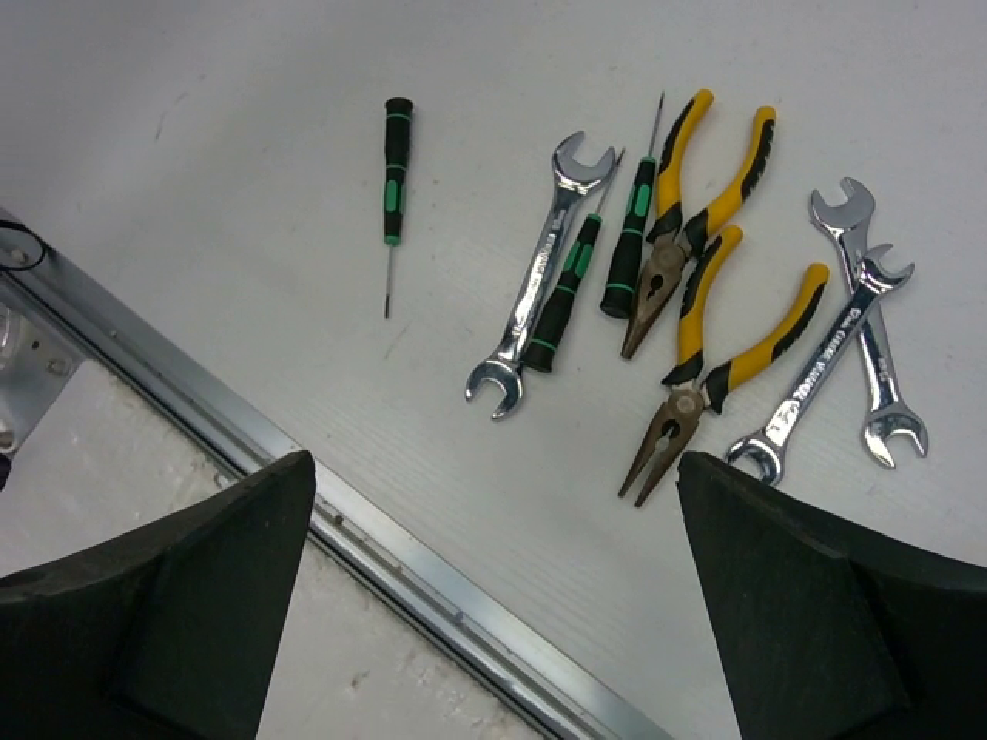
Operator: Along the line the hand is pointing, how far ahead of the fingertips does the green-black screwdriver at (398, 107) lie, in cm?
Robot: Close to 31.3 cm.
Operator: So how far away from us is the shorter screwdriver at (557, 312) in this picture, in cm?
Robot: Close to 34.6 cm.
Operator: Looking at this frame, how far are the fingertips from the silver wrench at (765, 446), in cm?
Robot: approx 21.8 cm
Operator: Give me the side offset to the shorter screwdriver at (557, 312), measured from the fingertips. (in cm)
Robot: 3.6 cm to the right, roughly.
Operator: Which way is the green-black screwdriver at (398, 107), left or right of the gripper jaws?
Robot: Left.
